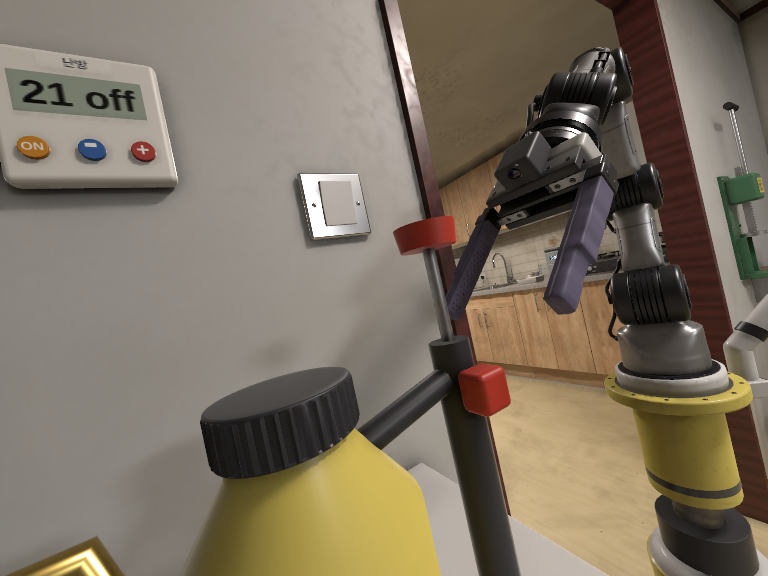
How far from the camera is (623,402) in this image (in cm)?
50.0

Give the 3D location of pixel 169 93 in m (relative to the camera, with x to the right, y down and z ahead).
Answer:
(-0.229, -0.208, 0.333)

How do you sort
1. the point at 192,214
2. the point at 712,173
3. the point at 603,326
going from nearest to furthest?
the point at 192,214 → the point at 712,173 → the point at 603,326

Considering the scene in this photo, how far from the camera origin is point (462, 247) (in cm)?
412.5

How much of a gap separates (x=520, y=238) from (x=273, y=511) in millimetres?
3666

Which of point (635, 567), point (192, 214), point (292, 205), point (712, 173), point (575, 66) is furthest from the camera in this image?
point (712, 173)

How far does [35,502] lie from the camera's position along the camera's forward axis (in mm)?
251

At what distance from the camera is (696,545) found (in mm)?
473

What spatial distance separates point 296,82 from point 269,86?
0.125 feet

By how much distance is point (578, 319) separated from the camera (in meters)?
2.45

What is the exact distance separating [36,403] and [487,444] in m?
0.36

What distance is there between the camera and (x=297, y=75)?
410 millimetres

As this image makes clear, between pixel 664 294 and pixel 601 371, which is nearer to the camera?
pixel 664 294

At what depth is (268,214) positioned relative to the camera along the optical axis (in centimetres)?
37.0

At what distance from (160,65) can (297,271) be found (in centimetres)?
25.8

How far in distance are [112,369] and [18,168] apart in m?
0.18

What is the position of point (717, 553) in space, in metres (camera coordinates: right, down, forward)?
(0.490, 0.390, 0.459)

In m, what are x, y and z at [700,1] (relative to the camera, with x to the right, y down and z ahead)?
(1.542, -1.396, 1.522)

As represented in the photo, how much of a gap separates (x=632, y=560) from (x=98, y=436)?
1636mm

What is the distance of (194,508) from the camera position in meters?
0.30

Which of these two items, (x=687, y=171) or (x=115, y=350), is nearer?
(x=115, y=350)

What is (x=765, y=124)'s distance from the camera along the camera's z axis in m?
1.89

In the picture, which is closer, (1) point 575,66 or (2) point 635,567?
(1) point 575,66
